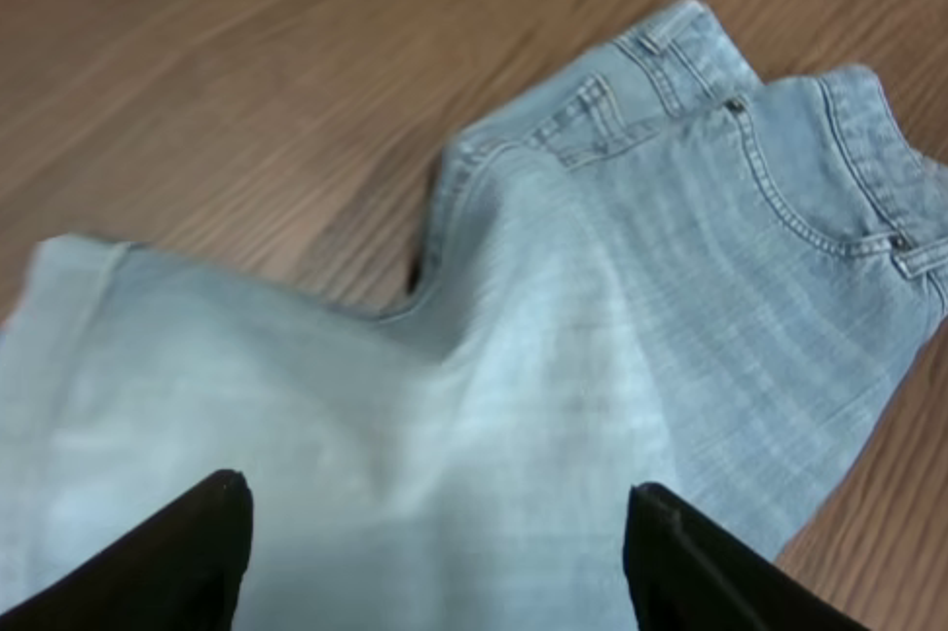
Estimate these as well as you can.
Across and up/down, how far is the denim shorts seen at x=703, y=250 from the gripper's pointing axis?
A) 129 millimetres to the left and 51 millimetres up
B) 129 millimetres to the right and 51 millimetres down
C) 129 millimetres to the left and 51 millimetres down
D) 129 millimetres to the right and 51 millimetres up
B
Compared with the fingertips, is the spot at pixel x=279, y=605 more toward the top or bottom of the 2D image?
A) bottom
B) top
A
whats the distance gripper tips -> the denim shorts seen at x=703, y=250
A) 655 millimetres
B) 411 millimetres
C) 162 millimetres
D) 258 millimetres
D
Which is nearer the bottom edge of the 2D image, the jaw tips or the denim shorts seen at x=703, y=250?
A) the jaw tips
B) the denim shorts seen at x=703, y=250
A
